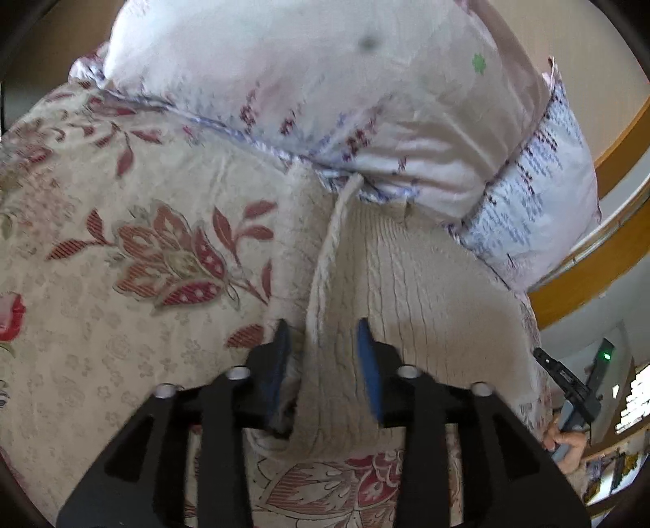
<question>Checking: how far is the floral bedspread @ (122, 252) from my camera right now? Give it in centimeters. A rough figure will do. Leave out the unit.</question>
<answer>11</answer>
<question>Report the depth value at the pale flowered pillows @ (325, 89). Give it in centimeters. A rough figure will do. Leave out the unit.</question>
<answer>17</answer>
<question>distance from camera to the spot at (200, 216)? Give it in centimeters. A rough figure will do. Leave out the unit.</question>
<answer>15</answer>
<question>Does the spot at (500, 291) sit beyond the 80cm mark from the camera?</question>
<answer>no</answer>
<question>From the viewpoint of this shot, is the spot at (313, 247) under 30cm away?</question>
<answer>yes</answer>
